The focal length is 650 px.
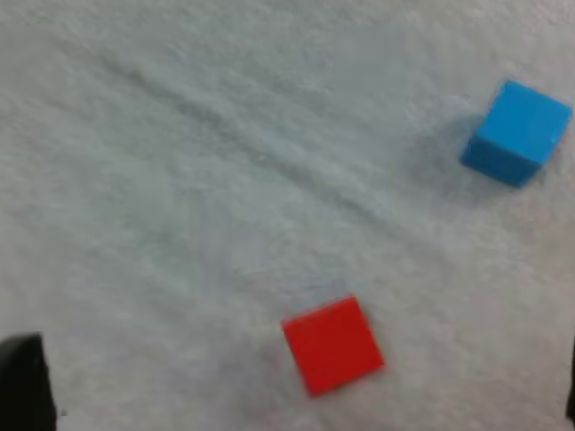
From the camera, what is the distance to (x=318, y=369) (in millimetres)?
340

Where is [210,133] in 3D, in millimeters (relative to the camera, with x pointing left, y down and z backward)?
(47, -51, -396)

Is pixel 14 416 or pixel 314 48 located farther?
pixel 314 48

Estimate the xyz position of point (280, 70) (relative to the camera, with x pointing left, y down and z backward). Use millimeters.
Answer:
(5, -91, -408)

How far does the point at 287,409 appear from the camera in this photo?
0.347 meters

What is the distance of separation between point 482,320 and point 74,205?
243 millimetres

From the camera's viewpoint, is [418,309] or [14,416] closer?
[14,416]

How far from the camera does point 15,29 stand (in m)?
0.423

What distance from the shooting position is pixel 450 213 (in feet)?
1.232

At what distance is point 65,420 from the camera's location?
13.72 inches

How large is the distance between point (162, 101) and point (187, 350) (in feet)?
0.511

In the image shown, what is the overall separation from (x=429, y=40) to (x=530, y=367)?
20.5cm

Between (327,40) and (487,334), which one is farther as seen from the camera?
(327,40)

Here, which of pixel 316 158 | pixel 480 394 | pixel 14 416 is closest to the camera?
pixel 14 416

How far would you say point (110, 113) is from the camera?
0.403 metres

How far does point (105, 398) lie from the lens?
1.151 feet

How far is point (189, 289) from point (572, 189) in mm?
226

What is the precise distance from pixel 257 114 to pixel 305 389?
0.547ft

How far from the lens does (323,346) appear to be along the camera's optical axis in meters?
0.342

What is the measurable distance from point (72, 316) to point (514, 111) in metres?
0.268

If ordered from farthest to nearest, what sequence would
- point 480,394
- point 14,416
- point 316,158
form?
1. point 316,158
2. point 480,394
3. point 14,416

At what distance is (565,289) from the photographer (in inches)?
14.20

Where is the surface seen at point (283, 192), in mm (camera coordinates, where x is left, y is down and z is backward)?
(3, -14, -383)
